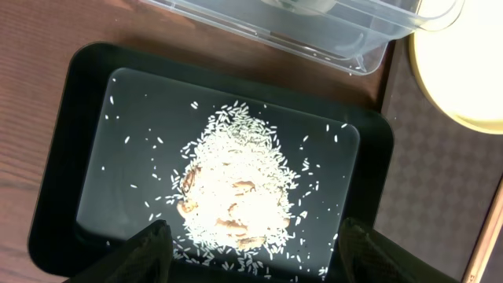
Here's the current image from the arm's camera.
fingertip offset to the black tray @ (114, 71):
Left by 12.7 cm, up by 2.8 cm, forward by 16.6 cm.
